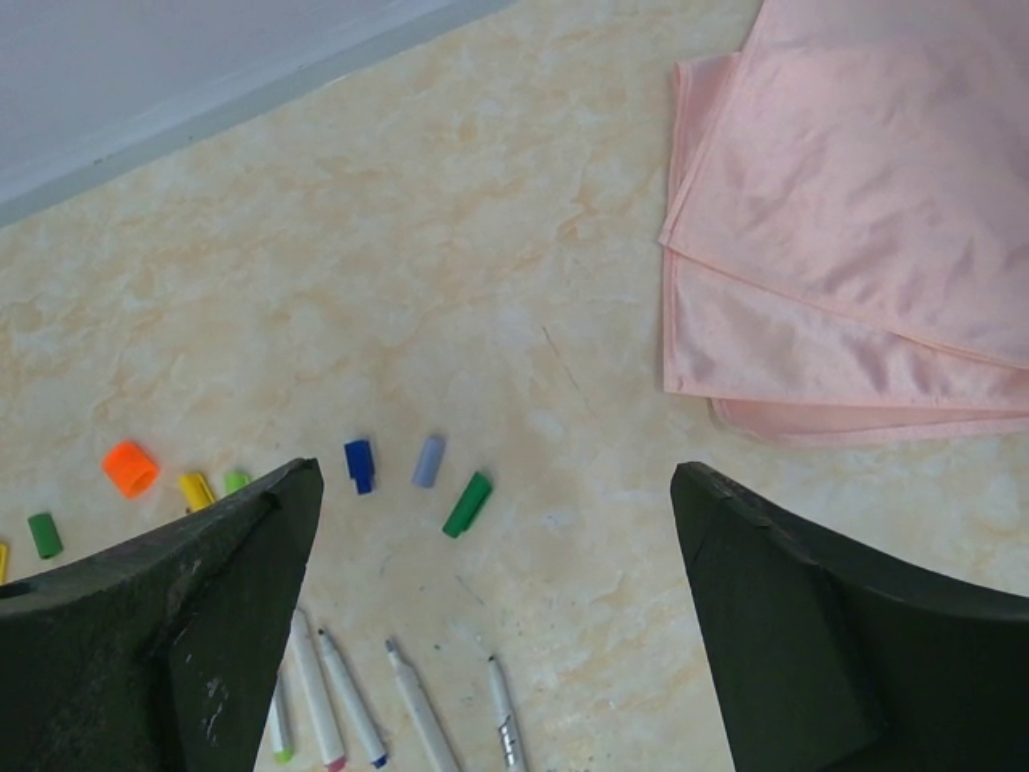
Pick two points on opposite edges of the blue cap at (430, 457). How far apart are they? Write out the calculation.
True size ≈ 3.3 cm
Edge pixels: (421, 487), (437, 436)
Size in pixels = sqrt((437 - 421)^2 + (487 - 436)^2) = 53 px
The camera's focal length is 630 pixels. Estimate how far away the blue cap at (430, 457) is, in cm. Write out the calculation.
Distance = focal length * true size / size in pixels = 630 * 3.3 / 53 = 39.2 cm
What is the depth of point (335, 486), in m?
0.405
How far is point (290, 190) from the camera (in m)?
0.448
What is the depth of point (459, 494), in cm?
39.0
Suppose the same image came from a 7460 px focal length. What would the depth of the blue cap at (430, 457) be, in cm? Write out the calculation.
Distance = focal length * true size / size in pixels = 7460 * 3.3 / 53 = 464.5 cm
